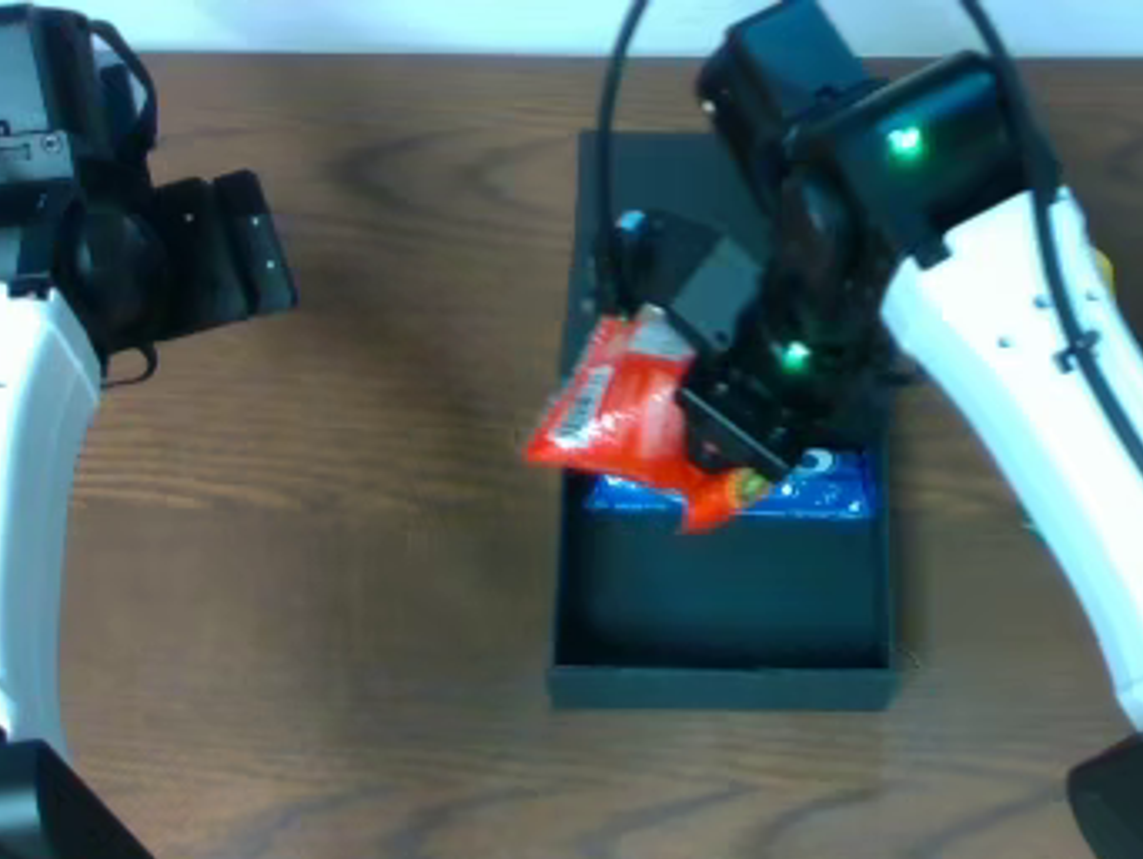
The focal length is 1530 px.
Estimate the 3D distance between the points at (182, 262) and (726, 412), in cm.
26.9
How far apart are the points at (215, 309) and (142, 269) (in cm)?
7.3
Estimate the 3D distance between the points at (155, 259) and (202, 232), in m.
0.051
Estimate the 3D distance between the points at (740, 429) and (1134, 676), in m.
0.222
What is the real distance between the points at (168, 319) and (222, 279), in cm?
3.2
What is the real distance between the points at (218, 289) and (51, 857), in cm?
36.5
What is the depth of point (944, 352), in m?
0.525
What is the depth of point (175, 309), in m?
0.716
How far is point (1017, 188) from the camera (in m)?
0.513
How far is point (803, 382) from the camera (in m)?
0.655
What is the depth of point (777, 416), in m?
0.669
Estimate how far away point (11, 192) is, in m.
0.546
